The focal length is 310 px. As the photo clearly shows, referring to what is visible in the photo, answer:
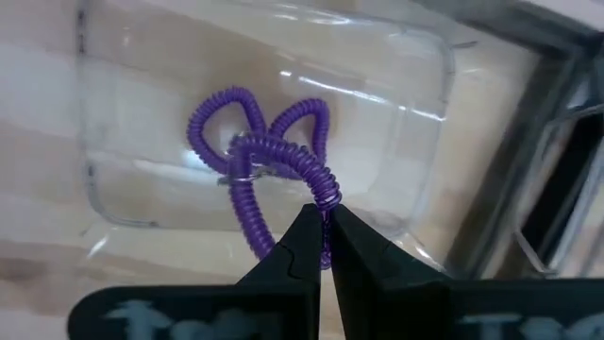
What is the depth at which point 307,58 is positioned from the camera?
0.631 ft

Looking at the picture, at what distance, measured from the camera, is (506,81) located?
0.708 feet

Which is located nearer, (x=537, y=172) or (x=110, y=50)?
(x=110, y=50)

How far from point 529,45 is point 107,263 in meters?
0.32

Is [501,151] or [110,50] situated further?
[501,151]

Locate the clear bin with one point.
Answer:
(414, 65)

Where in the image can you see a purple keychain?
(274, 165)

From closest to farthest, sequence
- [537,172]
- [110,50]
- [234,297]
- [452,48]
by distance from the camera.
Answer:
[234,297] < [110,50] < [452,48] < [537,172]

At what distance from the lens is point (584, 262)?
0.870ft

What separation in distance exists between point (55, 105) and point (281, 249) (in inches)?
7.28

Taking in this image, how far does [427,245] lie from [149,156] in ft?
0.71

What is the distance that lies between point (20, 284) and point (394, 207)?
0.873 feet

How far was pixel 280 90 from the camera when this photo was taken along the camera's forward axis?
19.5cm

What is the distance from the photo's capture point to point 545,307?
35mm

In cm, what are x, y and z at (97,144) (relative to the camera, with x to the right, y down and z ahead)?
(-12.5, -1.5, 18.9)

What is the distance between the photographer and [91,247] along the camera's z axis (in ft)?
0.68

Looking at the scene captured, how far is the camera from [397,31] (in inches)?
7.70

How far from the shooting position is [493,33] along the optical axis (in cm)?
20.1

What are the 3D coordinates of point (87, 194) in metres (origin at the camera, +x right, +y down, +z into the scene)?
(-0.137, 0.016, 0.196)
